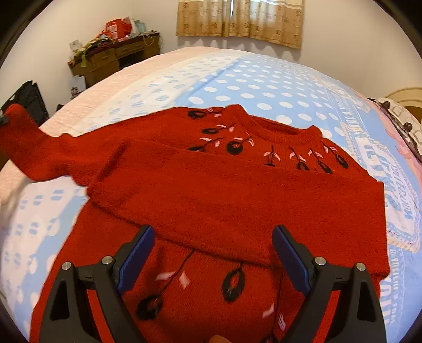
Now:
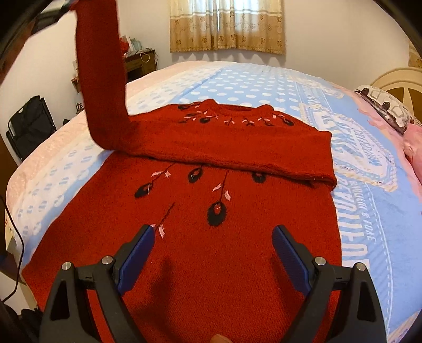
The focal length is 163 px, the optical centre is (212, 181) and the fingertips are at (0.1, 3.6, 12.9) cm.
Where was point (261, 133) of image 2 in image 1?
[321, 188]
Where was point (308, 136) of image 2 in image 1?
[368, 193]
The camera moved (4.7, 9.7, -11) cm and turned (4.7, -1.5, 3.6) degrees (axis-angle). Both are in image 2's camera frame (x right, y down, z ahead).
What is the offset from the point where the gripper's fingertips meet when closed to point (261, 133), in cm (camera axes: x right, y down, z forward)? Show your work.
In image 1: (321, 188)
Lens distortion: too large to triangulate
Estimated depth ~ 26.8 cm
Right of the camera ~ 8.7 cm
Down from the camera ~ -8.4 cm
Offset = (right, down, depth) - fingertips = (8.7, -8.4, 26.8) - (0.1, 3.6, 12.9) = (8.6, -12.0, 13.9) cm
Between the fingers? no
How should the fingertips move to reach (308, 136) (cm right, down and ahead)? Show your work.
In image 1: (368, 193)
Lens distortion: too large to triangulate
Estimated depth ~ 25.0 cm
Right of the camera ~ 17.4 cm
Down from the camera ~ -8.2 cm
Offset = (right, down, depth) - fingertips = (17.4, -8.2, 25.0) - (0.1, 3.6, 12.9) = (17.3, -11.8, 12.1) cm
Between the fingers? no
